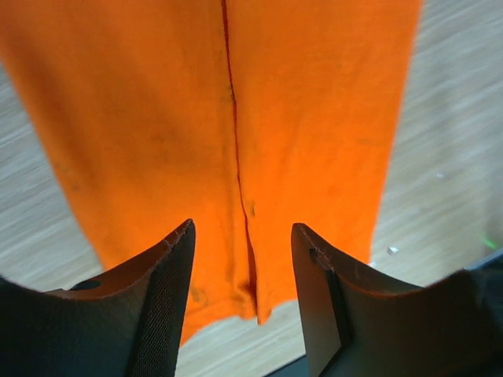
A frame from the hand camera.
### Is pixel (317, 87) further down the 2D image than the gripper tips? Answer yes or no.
No

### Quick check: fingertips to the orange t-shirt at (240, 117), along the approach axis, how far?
2.4 inches

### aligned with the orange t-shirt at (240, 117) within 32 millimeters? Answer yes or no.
Yes

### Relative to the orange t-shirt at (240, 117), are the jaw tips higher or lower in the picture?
Lower

